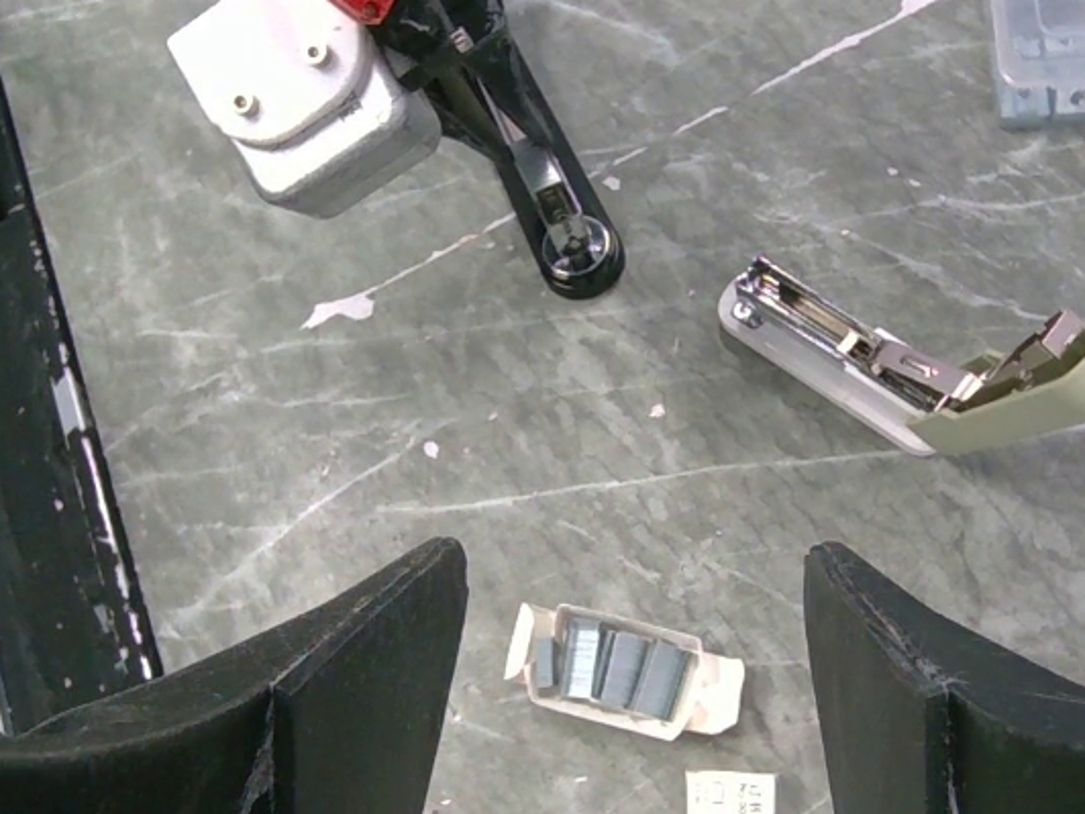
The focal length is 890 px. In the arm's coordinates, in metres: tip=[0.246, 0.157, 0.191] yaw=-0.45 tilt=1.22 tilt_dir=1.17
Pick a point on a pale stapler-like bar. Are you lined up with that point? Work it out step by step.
Pale stapler-like bar: pixel (941, 407)
Where the gripper would land, going straight down: (720, 671)
Error right in the image ≈ 0.080 m
Error up in the image ≈ 0.085 m
Image right, in the arm's axes = (cos(yaw), sin(yaw)) = (cos(-0.45), sin(-0.45)) = (0.900, -0.435)
Image up, in the arm's axes = (-sin(yaw), cos(yaw)) = (0.435, 0.900)
Move = error right × image right + error up × image up = 0.080 × (0.900, -0.435) + 0.085 × (0.435, 0.900) = (0.109, 0.042) m
New position = tip + move = (0.246, 0.157) + (0.109, 0.042) = (0.355, 0.199) m
Length of the move = √(0.109² + 0.042²) = 0.117 m
Lined up (within 0.02 m)? 0.117 ≥ 0.02, so no
